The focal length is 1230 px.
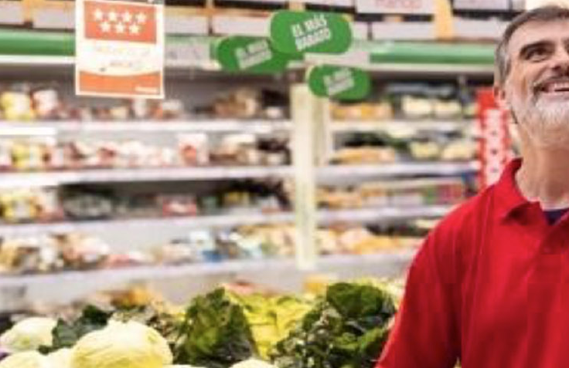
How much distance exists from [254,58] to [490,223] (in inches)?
130

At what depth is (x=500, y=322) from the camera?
221 centimetres

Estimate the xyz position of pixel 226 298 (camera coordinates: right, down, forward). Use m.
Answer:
(-0.17, 0.34, 3.57)

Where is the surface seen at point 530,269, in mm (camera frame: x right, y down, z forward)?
(443, 154, 2196)

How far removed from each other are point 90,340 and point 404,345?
0.87 m

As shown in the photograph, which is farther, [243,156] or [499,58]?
[243,156]

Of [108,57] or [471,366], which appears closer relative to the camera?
[471,366]

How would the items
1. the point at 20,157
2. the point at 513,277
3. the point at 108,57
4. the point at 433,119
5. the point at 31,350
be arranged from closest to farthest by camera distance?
the point at 513,277 → the point at 31,350 → the point at 108,57 → the point at 20,157 → the point at 433,119

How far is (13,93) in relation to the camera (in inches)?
312

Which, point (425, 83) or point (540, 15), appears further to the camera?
point (425, 83)

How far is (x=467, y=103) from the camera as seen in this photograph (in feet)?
31.4

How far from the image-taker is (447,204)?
9.22 m

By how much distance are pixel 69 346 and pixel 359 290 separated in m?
0.87

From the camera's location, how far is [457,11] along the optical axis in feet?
17.9

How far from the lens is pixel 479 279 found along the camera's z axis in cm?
227

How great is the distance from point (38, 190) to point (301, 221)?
189 cm

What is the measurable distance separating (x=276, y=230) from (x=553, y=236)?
661cm

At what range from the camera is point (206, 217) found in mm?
8411

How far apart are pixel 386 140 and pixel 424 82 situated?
759mm

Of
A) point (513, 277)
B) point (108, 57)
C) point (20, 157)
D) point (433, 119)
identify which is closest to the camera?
point (513, 277)

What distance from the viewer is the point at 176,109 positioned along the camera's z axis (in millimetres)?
8425

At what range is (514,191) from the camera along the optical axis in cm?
233

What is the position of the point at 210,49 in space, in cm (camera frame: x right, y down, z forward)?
(-35, -64, 588)
